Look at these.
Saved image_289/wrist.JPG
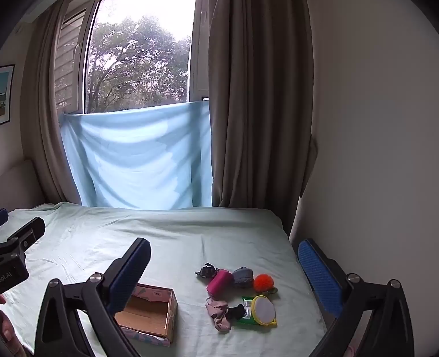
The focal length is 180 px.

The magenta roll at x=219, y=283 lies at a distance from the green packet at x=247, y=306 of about 12.1cm.
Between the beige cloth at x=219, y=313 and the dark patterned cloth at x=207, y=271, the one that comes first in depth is the beige cloth.
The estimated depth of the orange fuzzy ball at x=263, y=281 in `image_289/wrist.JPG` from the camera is 49.7cm.
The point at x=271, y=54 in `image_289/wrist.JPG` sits 71.0cm from the camera.
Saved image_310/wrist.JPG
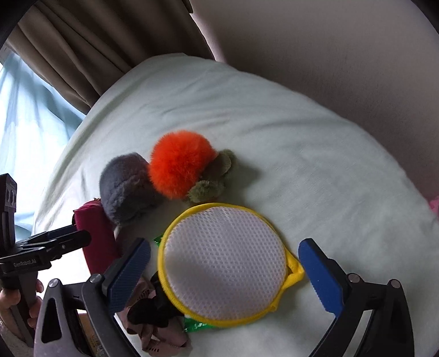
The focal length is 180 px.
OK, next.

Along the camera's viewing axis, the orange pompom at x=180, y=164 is 15.6cm out.
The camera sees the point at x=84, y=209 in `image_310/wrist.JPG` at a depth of 15.9cm.
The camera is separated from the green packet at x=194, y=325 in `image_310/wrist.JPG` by 11.5cm.
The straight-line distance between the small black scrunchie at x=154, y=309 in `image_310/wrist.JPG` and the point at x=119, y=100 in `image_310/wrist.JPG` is 46.5cm.
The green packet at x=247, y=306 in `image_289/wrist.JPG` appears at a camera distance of 43.3cm.
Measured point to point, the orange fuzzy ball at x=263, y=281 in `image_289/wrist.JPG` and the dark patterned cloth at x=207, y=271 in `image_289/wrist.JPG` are 20.4cm apart.
